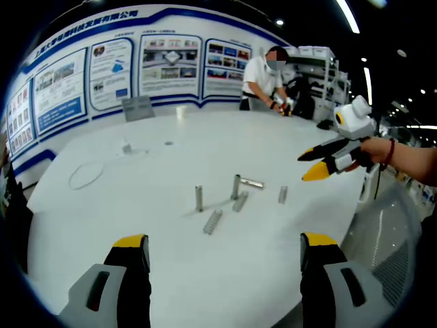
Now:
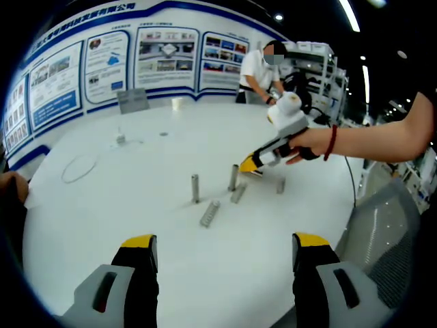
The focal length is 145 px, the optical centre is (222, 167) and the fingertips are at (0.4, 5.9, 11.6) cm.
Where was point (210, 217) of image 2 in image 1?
[213, 225]
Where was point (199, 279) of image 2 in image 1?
[201, 283]
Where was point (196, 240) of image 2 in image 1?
[199, 246]
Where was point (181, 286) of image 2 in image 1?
[182, 289]
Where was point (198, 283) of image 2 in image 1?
[199, 286]
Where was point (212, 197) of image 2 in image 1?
[215, 205]
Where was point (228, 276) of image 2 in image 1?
[229, 280]
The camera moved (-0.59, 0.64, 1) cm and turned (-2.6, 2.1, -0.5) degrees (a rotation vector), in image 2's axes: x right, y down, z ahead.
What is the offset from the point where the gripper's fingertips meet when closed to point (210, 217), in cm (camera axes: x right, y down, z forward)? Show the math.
Same point in image 1: (213, 225)
Lens distortion: small
Corrected for the turn = (213, 225) rotated by (2.6, -2.1, 0.5) degrees = (207, 218)
Disparity in x = 207 - 210 = -3 px, too small to triangulate
Estimated depth ≈ 23.0 cm
Right of the camera ≈ -1.9 cm
Down from the camera ≈ 8.3 cm
Offset = (right, down, depth) - fingertips = (-1.9, 8.3, 23.0) - (0.4, 5.9, 11.6) = (-2.3, 2.4, 11.4) cm
Between the fingers? no
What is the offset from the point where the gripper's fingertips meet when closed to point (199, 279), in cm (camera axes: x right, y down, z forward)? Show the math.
Same point in image 1: (201, 283)
Lens distortion: too large to triangulate
Estimated depth ≈ 14.3 cm
Right of the camera ≈ -2.9 cm
Down from the camera ≈ 14.4 cm
Offset = (right, down, depth) - fingertips = (-2.9, 14.4, 14.3) - (0.4, 5.9, 11.6) = (-3.3, 8.5, 2.7) cm
Between the fingers? no
